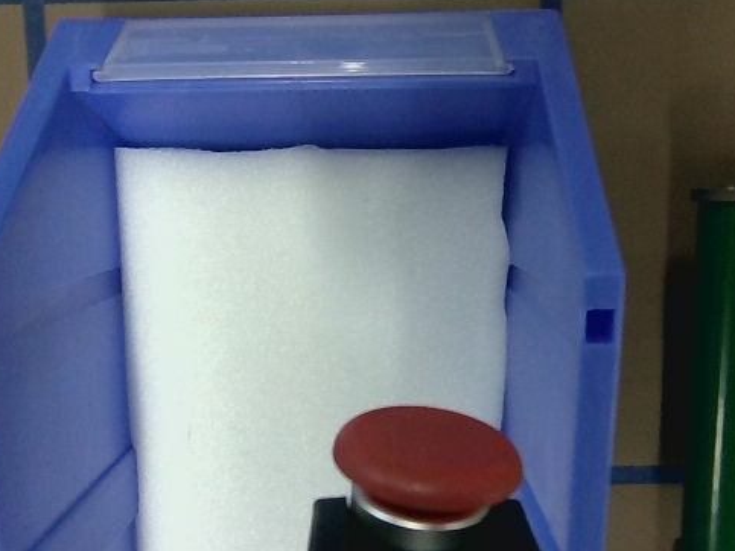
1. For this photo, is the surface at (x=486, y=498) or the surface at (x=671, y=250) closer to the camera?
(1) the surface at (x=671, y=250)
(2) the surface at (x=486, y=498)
2
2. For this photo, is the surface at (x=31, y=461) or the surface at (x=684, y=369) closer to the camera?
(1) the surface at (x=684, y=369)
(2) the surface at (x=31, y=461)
2
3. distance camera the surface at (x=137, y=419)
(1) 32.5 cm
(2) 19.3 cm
1
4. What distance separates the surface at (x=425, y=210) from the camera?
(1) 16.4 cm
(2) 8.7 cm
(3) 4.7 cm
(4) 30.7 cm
4
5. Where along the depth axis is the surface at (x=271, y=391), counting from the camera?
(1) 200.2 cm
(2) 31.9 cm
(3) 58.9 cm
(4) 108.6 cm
2
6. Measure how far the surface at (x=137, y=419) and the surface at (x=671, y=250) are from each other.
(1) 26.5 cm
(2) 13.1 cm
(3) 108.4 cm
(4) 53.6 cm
1
